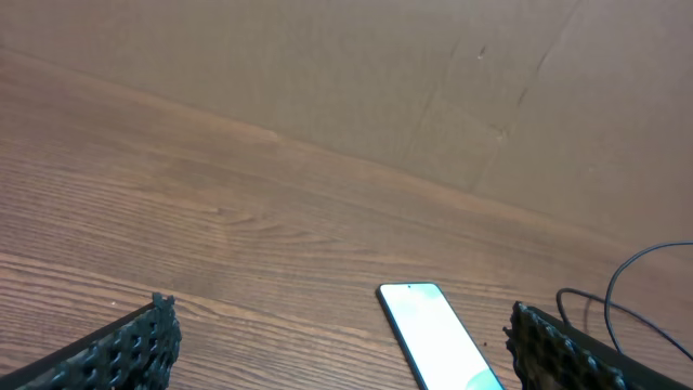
How far left/right, up/down and in/out from the fingertips is the phone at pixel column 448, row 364? A rough figure will do.
Right 9cm, then down 19cm, then forward 14cm

